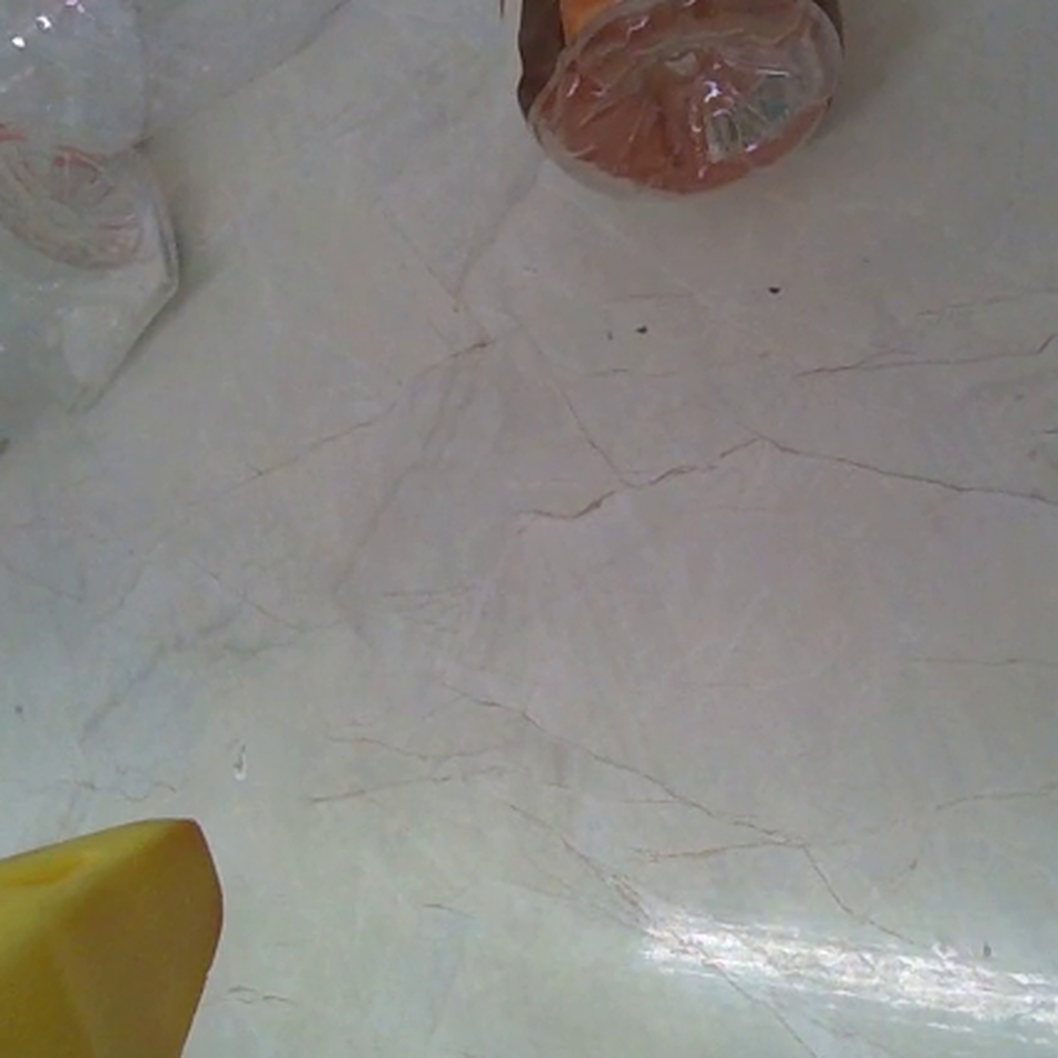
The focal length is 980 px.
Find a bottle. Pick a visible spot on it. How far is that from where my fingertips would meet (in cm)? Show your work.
Where the fingertips would meet: pixel (692, 868), depth: about 9.3 cm
Bottle: pixel (675, 26), depth: about 15.4 cm
Ahead = object depth - fingertip depth = 15.4 - 9.3 = 6.1 cm
Right of the fingertips: about -0.2 cm
Down from the fingertips: about -11.1 cm
Straight-line distance = sqrt(ahead^2 + right^2 + down^2) = sqrt(6.1^2 + (-0.2)^2 + (-11.1)^2) = 12.7 cm
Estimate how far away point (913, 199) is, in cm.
19.1
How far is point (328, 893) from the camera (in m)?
0.282
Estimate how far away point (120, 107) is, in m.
0.311
